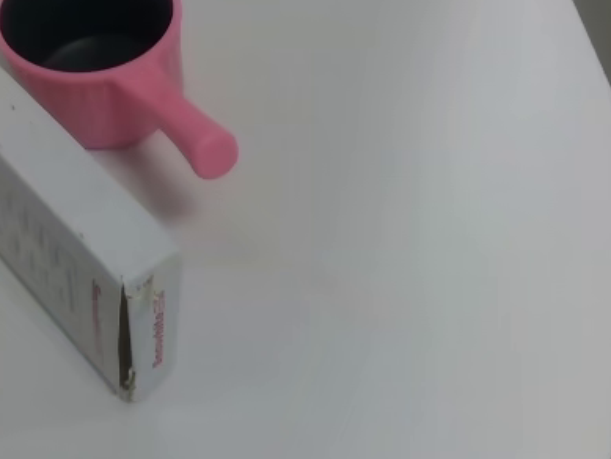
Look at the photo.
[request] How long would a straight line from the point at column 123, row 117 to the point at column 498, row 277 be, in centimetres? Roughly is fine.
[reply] ~19 centimeters
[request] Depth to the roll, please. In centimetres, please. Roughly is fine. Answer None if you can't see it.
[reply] None
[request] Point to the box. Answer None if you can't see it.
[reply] column 46, row 214
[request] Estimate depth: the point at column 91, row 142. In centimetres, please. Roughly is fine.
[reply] ~46 centimeters
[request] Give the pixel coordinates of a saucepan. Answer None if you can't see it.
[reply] column 93, row 43
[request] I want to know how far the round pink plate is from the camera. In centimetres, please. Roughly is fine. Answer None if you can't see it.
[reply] None
